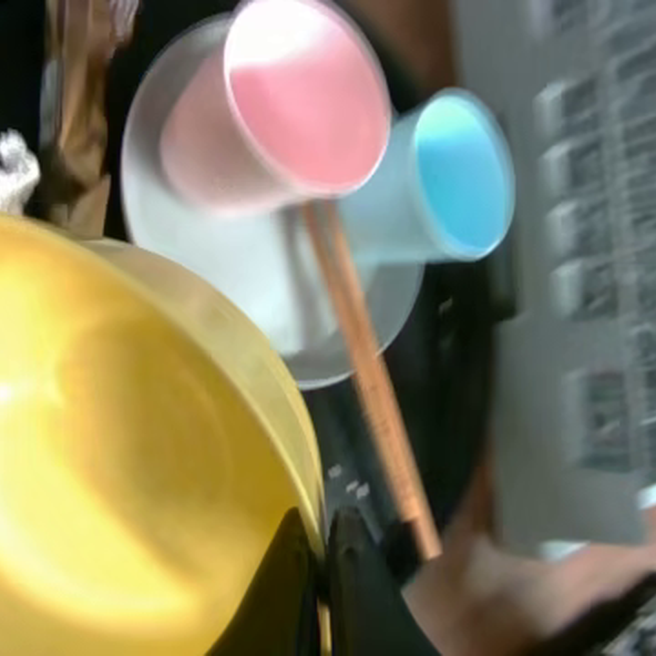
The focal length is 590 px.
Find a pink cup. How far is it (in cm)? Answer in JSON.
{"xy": [281, 115], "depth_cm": 22.0}
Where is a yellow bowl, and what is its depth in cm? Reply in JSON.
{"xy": [33, 461], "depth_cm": 13.4}
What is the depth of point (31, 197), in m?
0.219
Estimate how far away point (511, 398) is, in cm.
41.6
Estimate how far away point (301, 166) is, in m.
0.220
